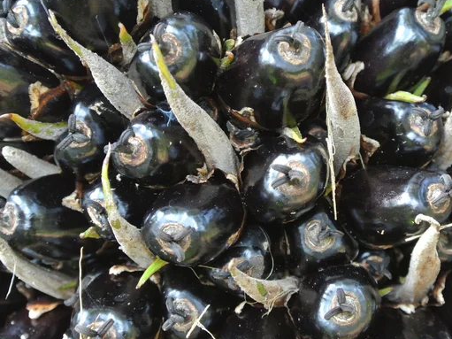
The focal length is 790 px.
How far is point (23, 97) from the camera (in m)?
0.272
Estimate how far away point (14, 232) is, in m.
0.266
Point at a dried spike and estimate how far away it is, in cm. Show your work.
Pixel: (197, 122)
Edges: (151, 35), (236, 184)
Size in pixels = sqrt((236 - 151)^2 + (184 - 35)^2) = 172 px
Real size: about 5.4 cm
Depth = focal length * real size / size in pixels = 790 * 5.4 / 172 = 24.8 cm
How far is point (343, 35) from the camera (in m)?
0.265
